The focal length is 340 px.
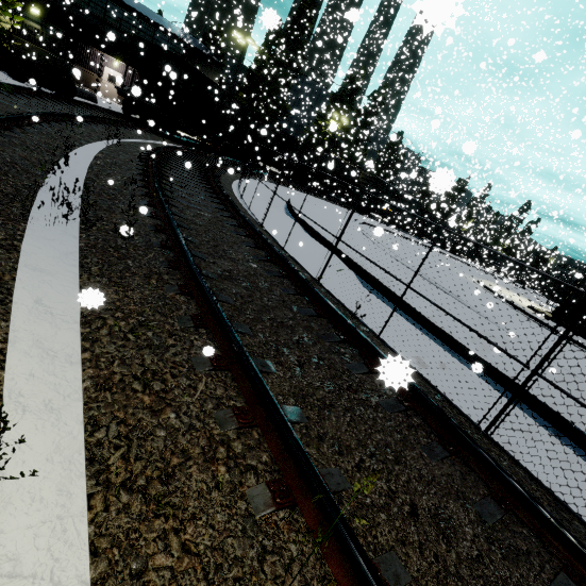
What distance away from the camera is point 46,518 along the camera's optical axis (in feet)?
5.47

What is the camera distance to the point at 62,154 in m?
7.90

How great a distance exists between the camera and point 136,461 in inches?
81.0

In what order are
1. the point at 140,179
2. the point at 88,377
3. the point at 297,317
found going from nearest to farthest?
1. the point at 88,377
2. the point at 297,317
3. the point at 140,179

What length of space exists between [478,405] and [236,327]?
156 inches

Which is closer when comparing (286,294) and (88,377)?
(88,377)

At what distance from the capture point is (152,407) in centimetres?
244

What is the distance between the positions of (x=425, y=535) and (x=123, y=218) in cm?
572

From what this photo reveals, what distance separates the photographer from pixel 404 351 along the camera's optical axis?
589cm

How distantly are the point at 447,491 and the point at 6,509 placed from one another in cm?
302

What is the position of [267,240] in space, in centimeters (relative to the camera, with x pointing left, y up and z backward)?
(54, 111, -733)

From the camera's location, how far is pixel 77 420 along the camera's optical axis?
2.20 metres

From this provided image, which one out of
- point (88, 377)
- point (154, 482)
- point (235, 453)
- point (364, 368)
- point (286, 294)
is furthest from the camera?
point (286, 294)

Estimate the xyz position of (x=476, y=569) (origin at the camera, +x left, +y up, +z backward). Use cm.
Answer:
(-127, -190, -224)

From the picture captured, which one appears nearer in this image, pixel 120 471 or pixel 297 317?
pixel 120 471

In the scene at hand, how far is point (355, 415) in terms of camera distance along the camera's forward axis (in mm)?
3297

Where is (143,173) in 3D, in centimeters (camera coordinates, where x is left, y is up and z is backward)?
(380, 302, -888)

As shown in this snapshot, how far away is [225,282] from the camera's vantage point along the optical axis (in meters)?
4.94

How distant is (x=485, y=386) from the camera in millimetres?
5987

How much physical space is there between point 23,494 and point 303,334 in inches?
124

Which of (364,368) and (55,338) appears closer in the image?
(55,338)

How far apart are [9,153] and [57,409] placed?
19.8 ft

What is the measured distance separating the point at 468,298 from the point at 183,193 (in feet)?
47.7
